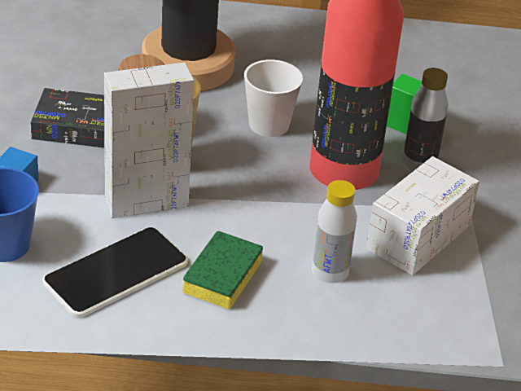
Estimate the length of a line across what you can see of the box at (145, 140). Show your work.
True size ≈ 9.8 cm
Edges: (105, 140), (190, 140)
Size in the image = 190 - 105 = 85 px
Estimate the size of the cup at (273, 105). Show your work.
True size ≈ 9.7 cm
Edges: (273, 60), (273, 136)
Size in the image = 136 - 60 = 76 px
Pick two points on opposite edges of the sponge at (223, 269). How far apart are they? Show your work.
True size ≈ 6.2 cm
Edges: (200, 254), (245, 284)
Size in the image = √((245 - 200)² + (284 - 254)²) = 54 px
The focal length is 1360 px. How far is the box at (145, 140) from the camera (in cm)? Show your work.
Depth = focal length · true size / size in the image = 1360 · 9.8 / 85 = 156.8 cm
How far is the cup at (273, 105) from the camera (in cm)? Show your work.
Depth = focal length · true size / size in the image = 1360 · 9.7 / 76 = 173.6 cm
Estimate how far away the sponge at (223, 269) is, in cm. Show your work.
Depth = focal length · true size / size in the image = 1360 · 6.2 / 54 = 156.1 cm
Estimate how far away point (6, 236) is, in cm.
150.7
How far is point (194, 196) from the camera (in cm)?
165.1
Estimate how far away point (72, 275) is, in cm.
151.8
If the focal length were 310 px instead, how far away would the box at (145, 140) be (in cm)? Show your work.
Depth = focal length · true size / size in the image = 310 · 9.8 / 85 = 35.7 cm
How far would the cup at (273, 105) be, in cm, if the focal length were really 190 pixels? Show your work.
Depth = focal length · true size / size in the image = 190 · 9.7 / 76 = 24.2 cm
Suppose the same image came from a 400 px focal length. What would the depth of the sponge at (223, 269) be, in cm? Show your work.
Depth = focal length · true size / size in the image = 400 · 6.2 / 54 = 45.9 cm
